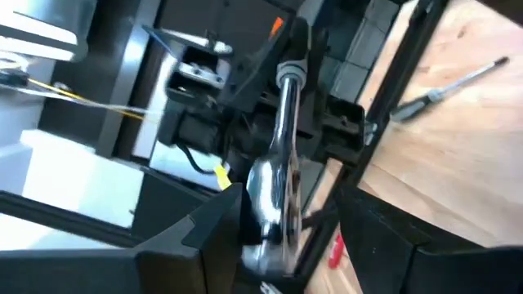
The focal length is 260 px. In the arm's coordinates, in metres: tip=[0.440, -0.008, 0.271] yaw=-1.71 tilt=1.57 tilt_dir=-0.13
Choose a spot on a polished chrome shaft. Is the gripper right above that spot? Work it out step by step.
Polished chrome shaft: pixel (281, 140)
Where the gripper would land: (291, 192)
Offset right in the picture ≈ 0.013 m (measured in the arm's xy plane; from this camera angle, the point appears left of the landing spot)
Offset up in the picture ≈ 0.023 m
Picture right, in the arm's axes = (cos(yaw), sin(yaw)) = (cos(-1.71), sin(-1.71)) = (-0.139, -0.990)
Picture up, in the arm's axes = (-sin(yaw), cos(yaw)) = (0.990, -0.139)
Move = offset right × picture right + offset up × picture up = 0.013 × (-0.139, -0.990) + 0.023 × (0.990, -0.139) = (0.021, -0.016) m
New position = tip + move = (0.440, -0.008) + (0.021, -0.016) = (0.461, -0.024) m
Distance to move = √(0.021² + (-0.016)²) = 0.026 m
Lined up (within 0.02 m)? 0.026 ≥ 0.02, so no
